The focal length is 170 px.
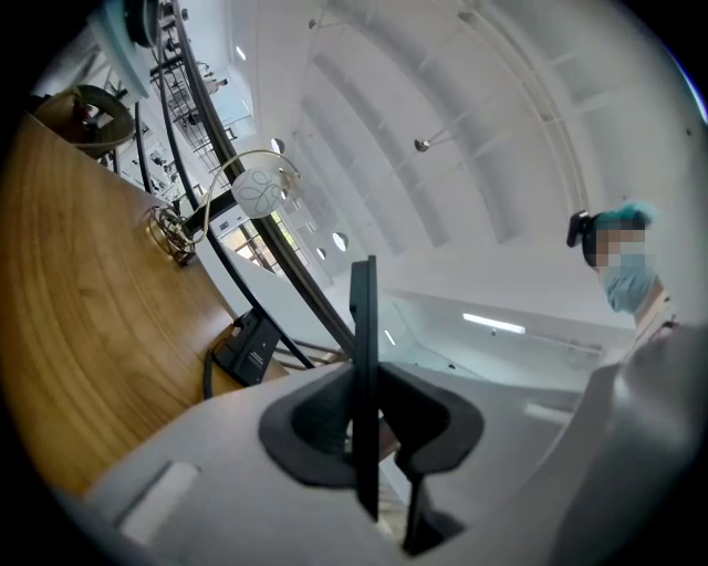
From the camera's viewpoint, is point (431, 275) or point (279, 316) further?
point (431, 275)

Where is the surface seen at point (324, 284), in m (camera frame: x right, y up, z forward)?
(-1.759, -0.146, 8.076)

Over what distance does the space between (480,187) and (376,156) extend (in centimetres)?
248.2

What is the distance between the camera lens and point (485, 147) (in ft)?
5.546

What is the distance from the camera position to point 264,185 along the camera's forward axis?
365mm

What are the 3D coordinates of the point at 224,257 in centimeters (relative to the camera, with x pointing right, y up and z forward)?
(-54.0, 9.8, 55.1)

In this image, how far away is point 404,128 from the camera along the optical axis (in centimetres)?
250.1

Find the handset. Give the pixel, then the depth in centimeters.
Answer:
(248, 347), 36.8 centimeters

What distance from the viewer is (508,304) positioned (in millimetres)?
1393

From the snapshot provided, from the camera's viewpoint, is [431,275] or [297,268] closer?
[297,268]

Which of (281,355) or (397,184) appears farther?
(397,184)

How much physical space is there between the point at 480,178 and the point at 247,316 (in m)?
3.246

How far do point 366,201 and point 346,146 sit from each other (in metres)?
1.669

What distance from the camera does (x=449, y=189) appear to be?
8.789 feet

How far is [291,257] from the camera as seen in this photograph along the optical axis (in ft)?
2.087

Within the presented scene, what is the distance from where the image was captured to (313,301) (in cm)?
68.4

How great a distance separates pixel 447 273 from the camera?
262.1 cm

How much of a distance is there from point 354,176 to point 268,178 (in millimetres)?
4943
